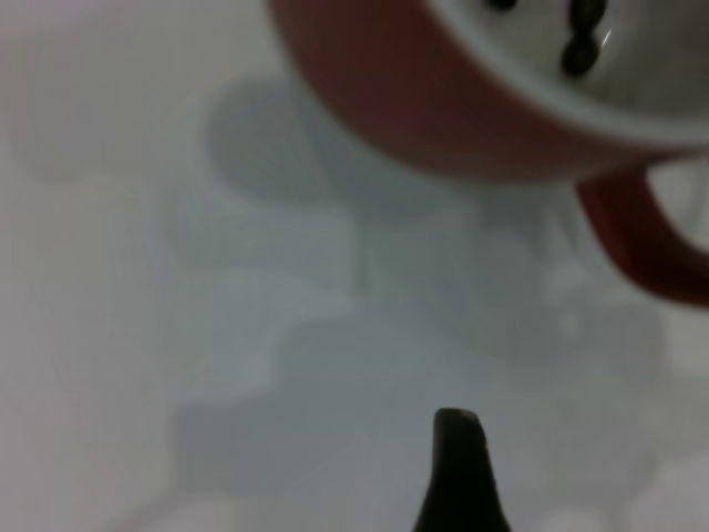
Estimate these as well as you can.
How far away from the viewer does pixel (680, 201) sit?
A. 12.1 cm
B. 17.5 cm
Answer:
B
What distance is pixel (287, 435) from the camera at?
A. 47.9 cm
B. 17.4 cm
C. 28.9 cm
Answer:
B
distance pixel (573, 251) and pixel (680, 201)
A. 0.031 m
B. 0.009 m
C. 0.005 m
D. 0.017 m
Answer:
A
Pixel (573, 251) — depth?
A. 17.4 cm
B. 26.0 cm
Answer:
A
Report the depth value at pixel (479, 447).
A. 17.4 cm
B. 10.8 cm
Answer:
B
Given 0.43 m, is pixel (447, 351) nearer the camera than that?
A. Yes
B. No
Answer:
A
